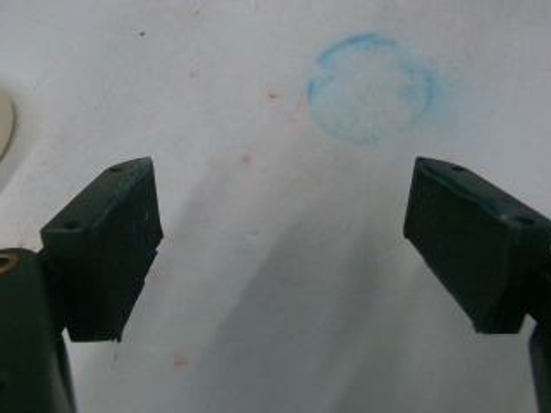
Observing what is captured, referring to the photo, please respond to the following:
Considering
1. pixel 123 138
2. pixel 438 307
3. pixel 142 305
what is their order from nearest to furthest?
1. pixel 438 307
2. pixel 142 305
3. pixel 123 138

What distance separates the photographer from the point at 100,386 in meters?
0.126

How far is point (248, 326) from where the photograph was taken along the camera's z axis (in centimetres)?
12.1

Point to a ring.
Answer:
(369, 85)

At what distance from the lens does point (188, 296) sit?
0.425 ft

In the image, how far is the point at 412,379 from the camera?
10.5 cm

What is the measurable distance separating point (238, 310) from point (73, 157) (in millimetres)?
107

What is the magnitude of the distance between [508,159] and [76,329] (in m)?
0.131

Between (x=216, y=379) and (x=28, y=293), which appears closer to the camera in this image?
(x=28, y=293)

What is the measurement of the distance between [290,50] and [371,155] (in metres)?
0.060

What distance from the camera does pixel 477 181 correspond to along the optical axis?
8.5cm

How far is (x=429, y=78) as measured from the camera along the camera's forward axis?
5.38 inches

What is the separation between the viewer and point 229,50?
0.542 feet

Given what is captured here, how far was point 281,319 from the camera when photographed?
0.119 meters

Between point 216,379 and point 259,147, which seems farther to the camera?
point 259,147

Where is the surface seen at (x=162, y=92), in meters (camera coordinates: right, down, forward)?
(-0.051, -0.052, 0.166)

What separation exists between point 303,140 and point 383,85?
36mm

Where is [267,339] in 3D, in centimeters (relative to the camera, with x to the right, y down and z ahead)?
(-0.3, 4.2, 11.8)
